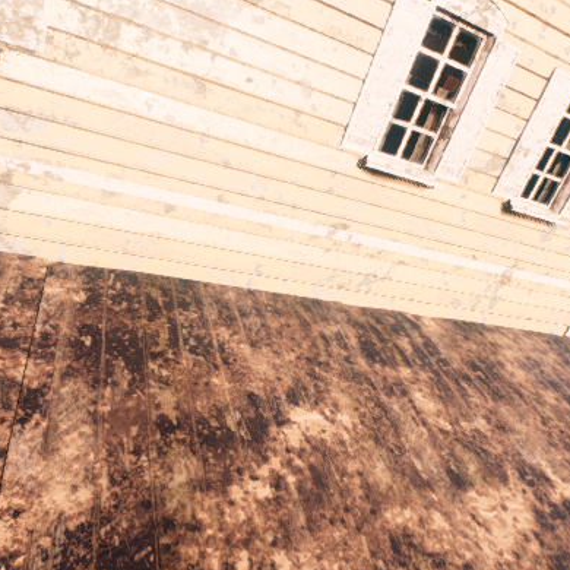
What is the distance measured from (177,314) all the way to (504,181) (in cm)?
381

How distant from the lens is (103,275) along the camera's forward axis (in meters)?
4.09

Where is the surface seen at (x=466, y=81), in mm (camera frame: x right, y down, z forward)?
(1767, -1993, 4466)

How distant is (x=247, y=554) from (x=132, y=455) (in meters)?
0.85

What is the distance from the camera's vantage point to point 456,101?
179 inches

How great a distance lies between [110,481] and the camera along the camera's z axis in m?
2.64

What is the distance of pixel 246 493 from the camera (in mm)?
2896

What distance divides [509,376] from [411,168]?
259 centimetres

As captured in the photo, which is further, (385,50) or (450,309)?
(450,309)

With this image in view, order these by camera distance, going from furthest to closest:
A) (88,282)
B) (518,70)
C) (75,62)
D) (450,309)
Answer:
(450,309)
(518,70)
(88,282)
(75,62)

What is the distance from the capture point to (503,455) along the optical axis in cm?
414

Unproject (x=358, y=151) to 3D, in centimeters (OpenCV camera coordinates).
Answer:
(70, -128, 437)

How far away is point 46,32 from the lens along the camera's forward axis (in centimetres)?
314

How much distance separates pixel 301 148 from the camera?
4.24 meters

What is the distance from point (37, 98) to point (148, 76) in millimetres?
831

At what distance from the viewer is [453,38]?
422 cm

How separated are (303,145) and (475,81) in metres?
1.80

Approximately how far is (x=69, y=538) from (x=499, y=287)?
5440mm

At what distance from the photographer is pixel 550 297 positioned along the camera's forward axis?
6490 millimetres

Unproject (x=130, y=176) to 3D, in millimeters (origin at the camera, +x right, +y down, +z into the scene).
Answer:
(-1303, -926, 3866)

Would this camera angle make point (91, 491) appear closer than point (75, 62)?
Yes

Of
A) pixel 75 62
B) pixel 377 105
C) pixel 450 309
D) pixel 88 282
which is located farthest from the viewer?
pixel 450 309
